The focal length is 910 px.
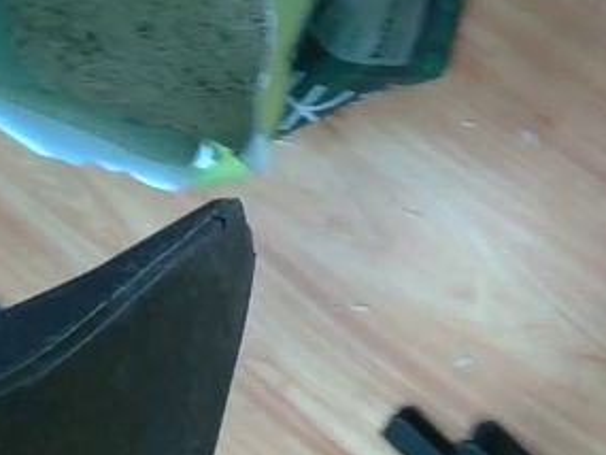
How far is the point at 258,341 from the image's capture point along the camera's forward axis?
48.6cm

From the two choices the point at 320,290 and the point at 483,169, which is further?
the point at 320,290

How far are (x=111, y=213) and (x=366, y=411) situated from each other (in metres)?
0.18

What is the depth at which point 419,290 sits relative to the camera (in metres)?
0.44

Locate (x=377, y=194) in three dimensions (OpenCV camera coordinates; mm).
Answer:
(37, -16, 445)

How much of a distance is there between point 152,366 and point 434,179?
0.33 m

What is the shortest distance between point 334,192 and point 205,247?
32.6 centimetres

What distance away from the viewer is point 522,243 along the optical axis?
0.41 metres

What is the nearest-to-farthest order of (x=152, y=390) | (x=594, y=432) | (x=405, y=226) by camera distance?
(x=152, y=390), (x=594, y=432), (x=405, y=226)

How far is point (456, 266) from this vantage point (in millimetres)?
429

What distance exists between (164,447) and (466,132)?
0.32 m

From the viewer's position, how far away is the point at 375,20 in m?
0.36

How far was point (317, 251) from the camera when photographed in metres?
0.46

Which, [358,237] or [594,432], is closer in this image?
[594,432]

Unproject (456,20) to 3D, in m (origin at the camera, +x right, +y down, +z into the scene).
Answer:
(0.070, -0.095, 0.407)

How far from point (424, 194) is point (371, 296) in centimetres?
5.8

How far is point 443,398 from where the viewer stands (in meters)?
0.44

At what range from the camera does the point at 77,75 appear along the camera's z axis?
0.830 ft

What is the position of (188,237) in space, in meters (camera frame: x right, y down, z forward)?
(-0.015, 0.001, 0.129)

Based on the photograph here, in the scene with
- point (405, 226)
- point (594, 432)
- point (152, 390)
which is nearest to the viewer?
point (152, 390)

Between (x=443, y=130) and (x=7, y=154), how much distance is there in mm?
263

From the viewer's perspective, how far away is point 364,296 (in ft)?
1.49
